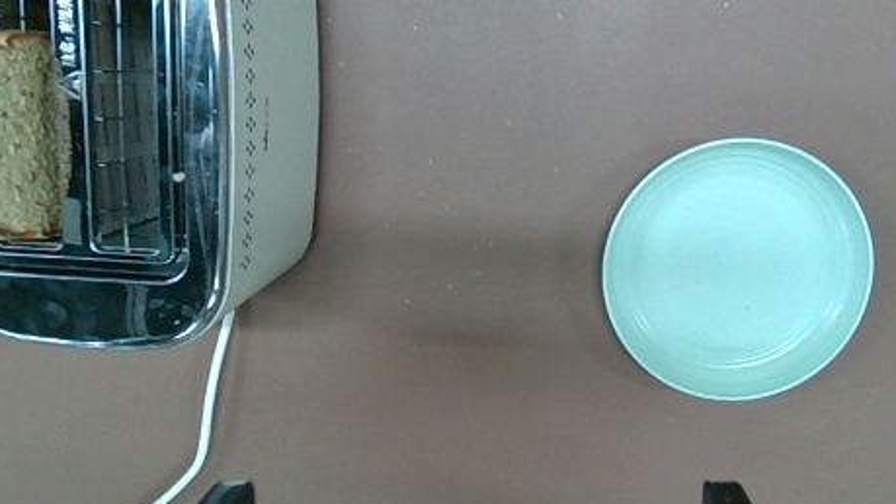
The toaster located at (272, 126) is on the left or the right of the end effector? That's left.
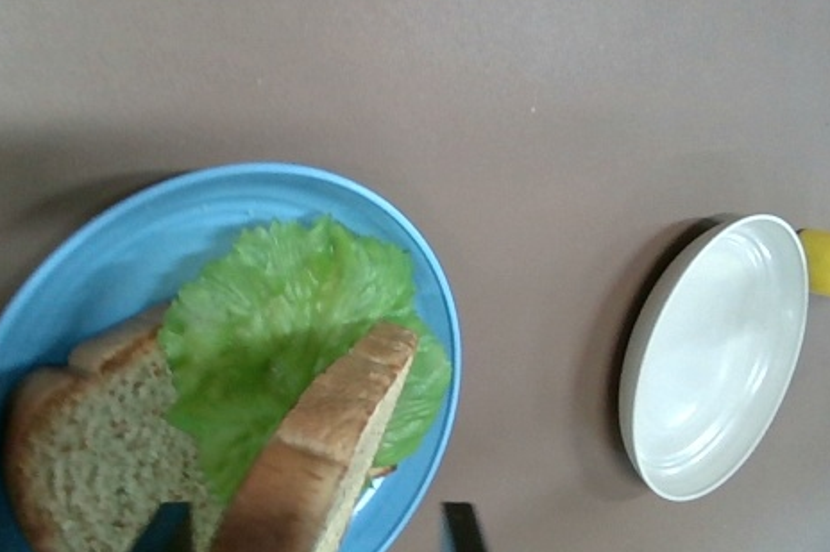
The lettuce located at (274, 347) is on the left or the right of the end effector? That's left.
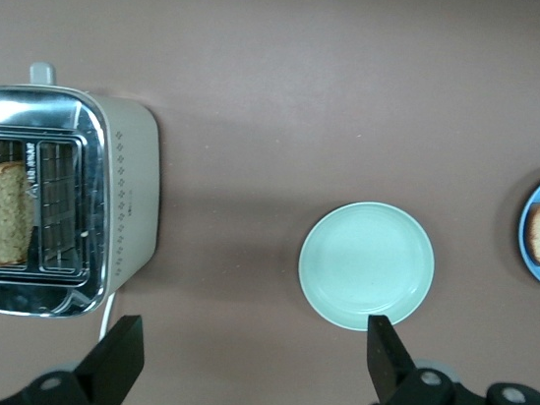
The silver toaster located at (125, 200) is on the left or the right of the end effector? That's left.
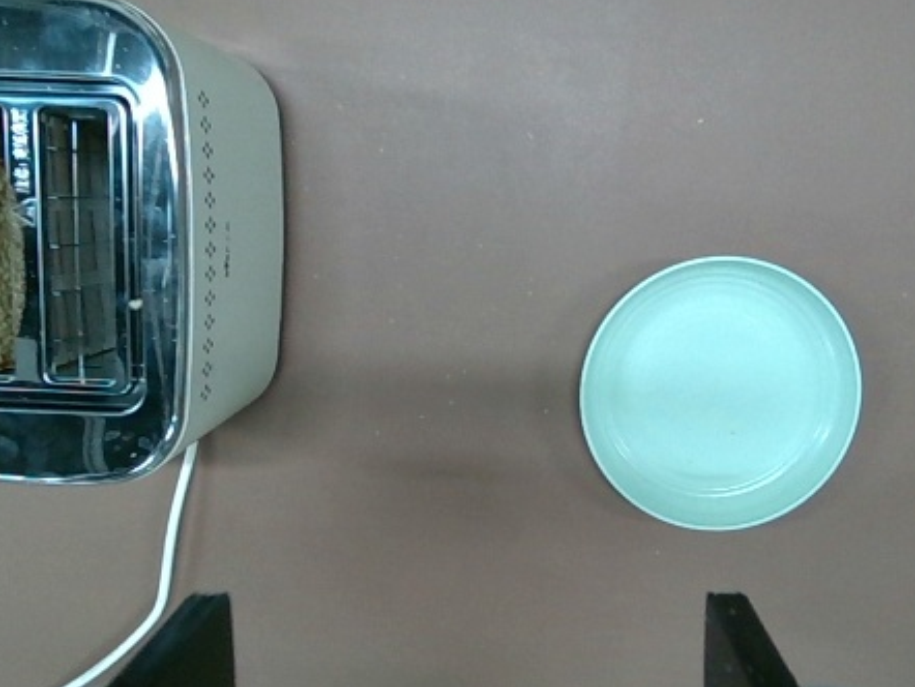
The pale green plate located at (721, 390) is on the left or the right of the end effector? That's right.
